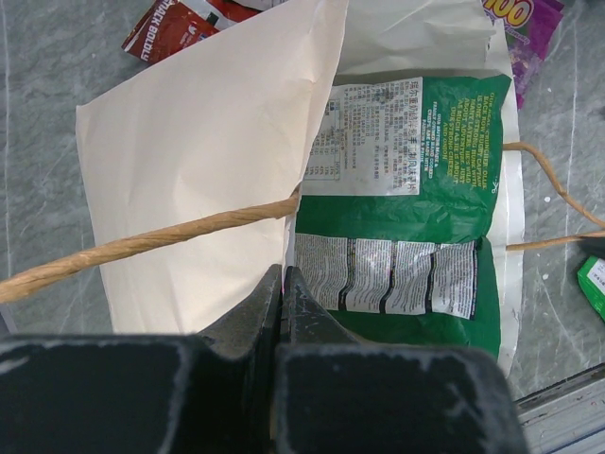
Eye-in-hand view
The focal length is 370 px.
The red packet at pixel [168, 27] right of the gripper?
no
Find the left/right offset of the cream paper bag at pixel [209, 132] relative to the tips of the gripper. A rough figure will do.
left: 0.05 m
Question for the scene: gripper goes 0.034 m ahead in its facing direction — is the cream paper bag at pixel [209, 132] still beyond it?
yes
What is the current distance between the fingertips and the green packet at pixel [393, 219]? A rough figure will do.
about 0.12 m
Would the red packet at pixel [168, 27] remain out ahead of the end effector after it moves 0.6 m forward?
no
